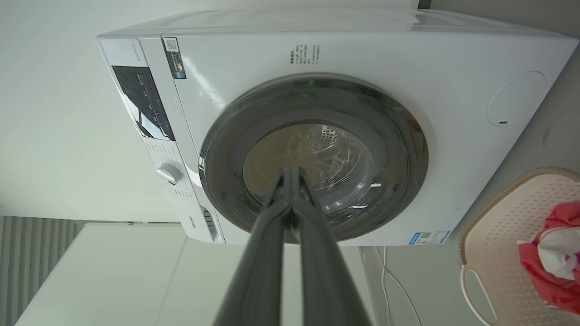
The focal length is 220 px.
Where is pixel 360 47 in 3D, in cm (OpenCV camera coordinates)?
(11.6, -18.2, 35.5)

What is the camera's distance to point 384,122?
15.66 inches

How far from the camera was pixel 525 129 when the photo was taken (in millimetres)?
467

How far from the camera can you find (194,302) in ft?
3.65

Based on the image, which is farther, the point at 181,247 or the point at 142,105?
the point at 181,247

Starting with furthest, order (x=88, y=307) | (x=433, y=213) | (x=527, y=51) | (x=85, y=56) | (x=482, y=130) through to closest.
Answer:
(x=88, y=307), (x=85, y=56), (x=433, y=213), (x=482, y=130), (x=527, y=51)

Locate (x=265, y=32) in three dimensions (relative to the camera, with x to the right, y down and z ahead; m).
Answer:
(-0.035, -0.199, 0.344)

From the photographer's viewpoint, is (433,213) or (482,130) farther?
(433,213)

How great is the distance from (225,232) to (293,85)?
503 mm

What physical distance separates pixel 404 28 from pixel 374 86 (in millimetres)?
100

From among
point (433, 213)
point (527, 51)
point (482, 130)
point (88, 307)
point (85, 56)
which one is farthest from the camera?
point (88, 307)

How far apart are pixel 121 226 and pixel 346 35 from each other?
1805 millimetres

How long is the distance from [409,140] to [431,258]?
0.65m

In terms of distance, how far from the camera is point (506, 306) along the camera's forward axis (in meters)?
0.41

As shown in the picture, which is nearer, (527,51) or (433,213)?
(527,51)

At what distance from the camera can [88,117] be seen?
102.7 cm

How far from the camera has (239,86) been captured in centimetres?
39.4

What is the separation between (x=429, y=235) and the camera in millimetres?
677

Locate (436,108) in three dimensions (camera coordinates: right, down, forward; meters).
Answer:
(0.283, -0.100, 0.419)

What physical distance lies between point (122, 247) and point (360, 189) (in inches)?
60.22

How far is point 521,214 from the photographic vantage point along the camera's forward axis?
16.20 inches

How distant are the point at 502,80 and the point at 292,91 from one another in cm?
38.7

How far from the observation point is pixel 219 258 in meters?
1.30
